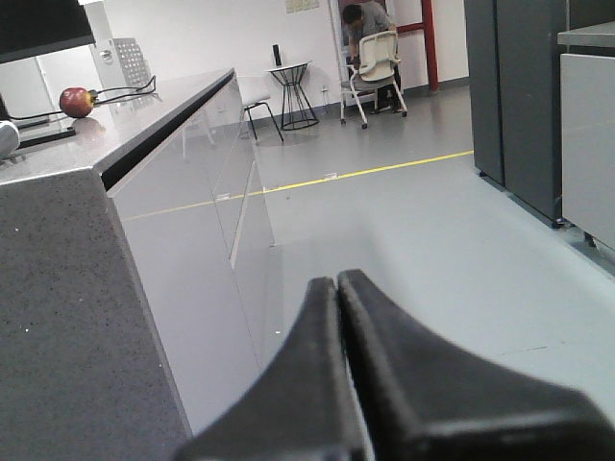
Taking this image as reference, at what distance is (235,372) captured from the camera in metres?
1.065

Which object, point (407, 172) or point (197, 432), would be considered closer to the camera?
point (197, 432)

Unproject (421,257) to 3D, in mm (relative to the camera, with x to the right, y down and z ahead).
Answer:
(549, 204, 2052)

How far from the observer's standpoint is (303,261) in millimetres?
2218

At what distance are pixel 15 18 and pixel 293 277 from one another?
1.389 meters

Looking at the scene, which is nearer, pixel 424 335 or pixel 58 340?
pixel 424 335

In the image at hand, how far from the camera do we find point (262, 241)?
2009 mm

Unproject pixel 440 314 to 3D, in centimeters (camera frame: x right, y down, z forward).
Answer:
(50.4, 35.8, 164.0)

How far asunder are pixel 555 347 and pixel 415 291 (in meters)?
0.513

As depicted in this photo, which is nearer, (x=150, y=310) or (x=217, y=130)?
(x=150, y=310)

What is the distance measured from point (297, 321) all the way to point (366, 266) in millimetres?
2010

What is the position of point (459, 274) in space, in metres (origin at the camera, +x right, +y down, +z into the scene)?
(0.650, 0.249, 1.869)

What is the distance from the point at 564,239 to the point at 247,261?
1.366 m

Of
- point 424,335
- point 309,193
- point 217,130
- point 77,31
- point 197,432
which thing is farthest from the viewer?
point 309,193

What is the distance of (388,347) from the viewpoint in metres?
0.077

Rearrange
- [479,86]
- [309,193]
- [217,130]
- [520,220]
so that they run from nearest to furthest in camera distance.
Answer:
[217,130] < [520,220] < [479,86] < [309,193]

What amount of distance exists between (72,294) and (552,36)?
1907 mm

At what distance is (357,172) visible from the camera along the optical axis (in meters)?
3.406

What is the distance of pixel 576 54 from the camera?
166.8 cm

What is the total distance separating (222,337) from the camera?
3.229 feet

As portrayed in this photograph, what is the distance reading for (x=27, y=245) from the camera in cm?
58.8

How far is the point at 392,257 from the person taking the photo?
2099 millimetres

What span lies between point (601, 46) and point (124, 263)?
1.629 meters
